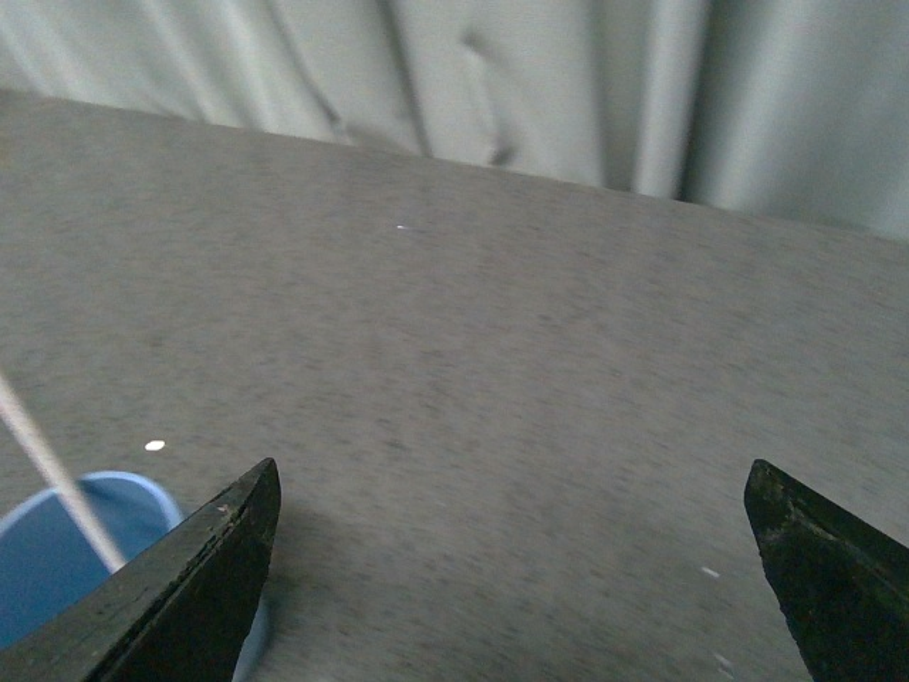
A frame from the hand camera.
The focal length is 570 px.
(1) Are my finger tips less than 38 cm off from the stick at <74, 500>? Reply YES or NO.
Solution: YES.
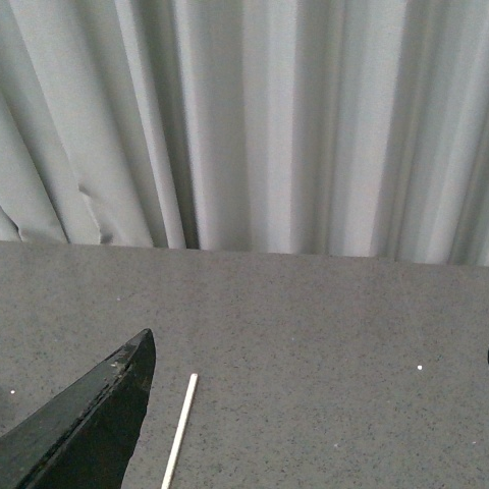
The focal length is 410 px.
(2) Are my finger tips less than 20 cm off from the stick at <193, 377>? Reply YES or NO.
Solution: NO.
